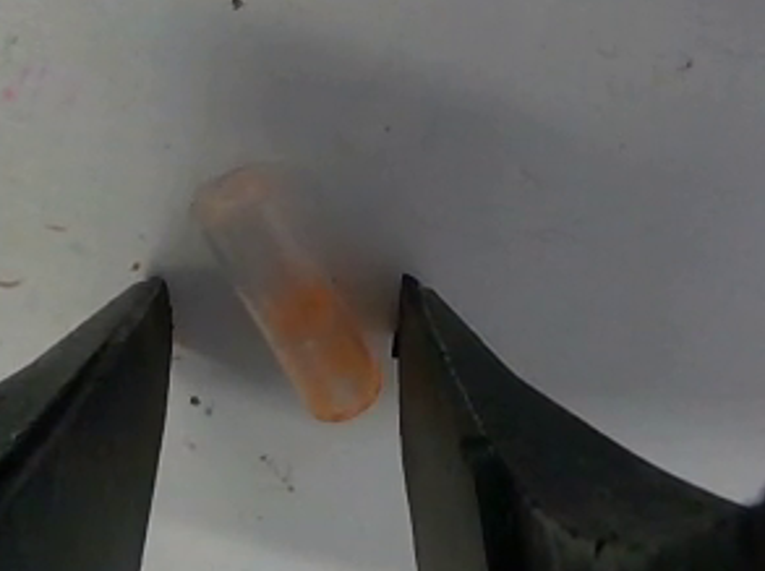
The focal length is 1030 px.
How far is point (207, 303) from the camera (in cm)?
15.1
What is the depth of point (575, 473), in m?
0.08
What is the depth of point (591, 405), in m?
0.16
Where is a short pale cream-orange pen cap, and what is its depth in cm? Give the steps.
Location: (291, 293)
Opposite edges: (251, 319), (334, 269)
Apparent span = sqrt((334 - 251)^2 + (319 - 269)^2) = 97 px
True span ≈ 1.4 cm
Depth = focal length * true span / apparent span = 1030 * 1.4 / 97 = 14.9 cm
